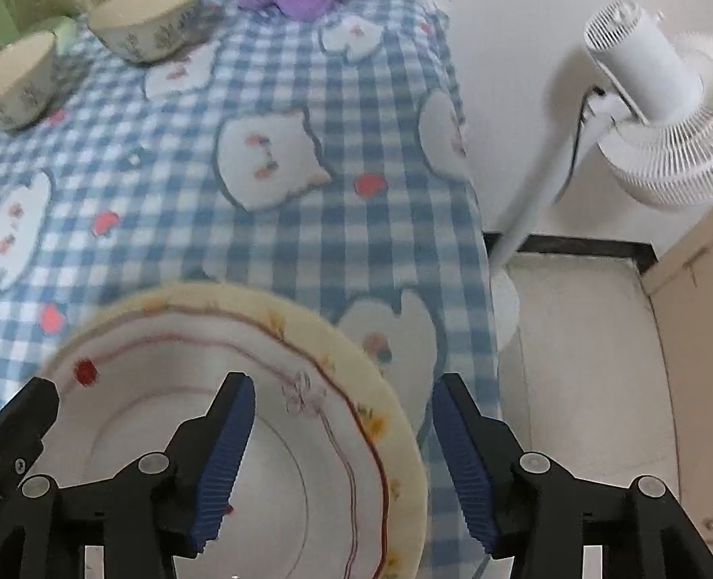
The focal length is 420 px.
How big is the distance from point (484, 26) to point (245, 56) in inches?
14.78

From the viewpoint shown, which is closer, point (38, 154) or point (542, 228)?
point (38, 154)

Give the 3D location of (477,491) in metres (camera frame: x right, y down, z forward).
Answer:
(0.025, 0.041, 0.074)

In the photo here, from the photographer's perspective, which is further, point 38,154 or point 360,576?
point 38,154

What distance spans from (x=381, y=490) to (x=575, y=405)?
38.70 inches

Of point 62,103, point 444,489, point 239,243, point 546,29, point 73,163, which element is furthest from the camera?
point 546,29

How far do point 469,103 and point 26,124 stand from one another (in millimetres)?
657

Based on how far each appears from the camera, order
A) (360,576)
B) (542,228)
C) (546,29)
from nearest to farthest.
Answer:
(360,576), (546,29), (542,228)

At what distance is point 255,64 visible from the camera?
33.9 centimetres

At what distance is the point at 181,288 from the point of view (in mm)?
195

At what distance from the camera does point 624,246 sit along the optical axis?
1.071m

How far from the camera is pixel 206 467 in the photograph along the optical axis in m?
0.077

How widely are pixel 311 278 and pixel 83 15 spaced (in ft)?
1.882

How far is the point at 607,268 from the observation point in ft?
3.639

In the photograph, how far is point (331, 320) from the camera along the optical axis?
236mm

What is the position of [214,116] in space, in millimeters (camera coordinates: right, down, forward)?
(-117, -143, 306)

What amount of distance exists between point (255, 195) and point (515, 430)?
2.897 ft

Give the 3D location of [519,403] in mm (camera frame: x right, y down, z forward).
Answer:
(402, 282, 938)

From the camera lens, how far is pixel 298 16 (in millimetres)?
376

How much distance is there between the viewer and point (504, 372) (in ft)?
3.180

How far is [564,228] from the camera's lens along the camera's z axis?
3.305 feet

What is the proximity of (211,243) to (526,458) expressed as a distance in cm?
22.9

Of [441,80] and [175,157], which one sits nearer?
[175,157]
